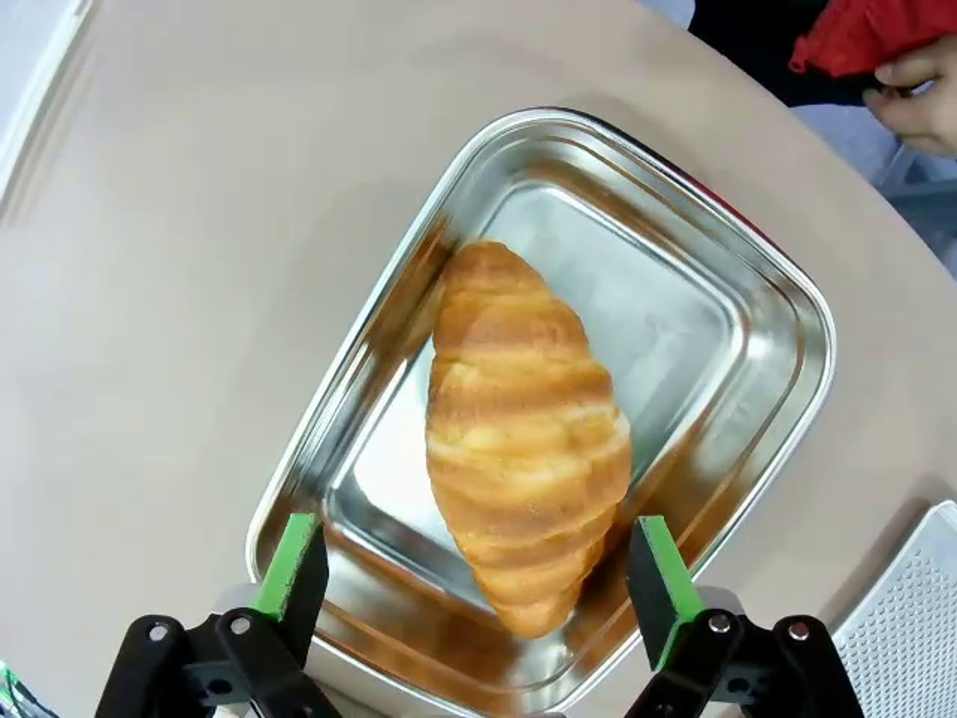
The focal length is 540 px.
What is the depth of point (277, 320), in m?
0.20
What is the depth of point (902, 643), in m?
0.22
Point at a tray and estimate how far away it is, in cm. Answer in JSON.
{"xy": [709, 329], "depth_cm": 18.6}
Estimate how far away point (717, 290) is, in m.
0.18
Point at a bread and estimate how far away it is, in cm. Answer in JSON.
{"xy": [527, 430], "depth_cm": 15.8}
